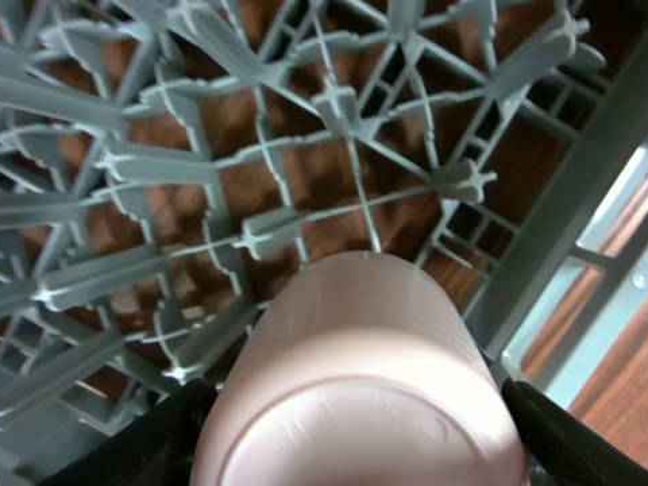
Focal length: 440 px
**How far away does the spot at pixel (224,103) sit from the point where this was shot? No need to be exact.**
It's roughly 23cm from the lens.

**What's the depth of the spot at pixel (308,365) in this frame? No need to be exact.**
Roughly 7cm.

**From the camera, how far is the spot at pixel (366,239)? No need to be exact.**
Depth: 23cm.

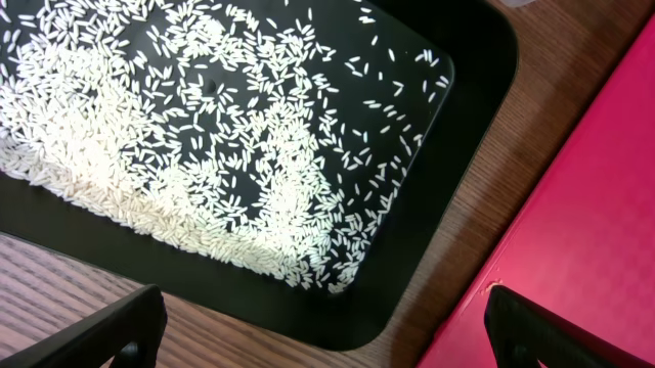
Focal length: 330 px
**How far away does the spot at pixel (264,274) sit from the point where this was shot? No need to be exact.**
It's roughly 19cm from the lens.

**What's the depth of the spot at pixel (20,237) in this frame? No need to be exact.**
Roughly 14cm.

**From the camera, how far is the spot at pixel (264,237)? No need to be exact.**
Depth: 19cm.

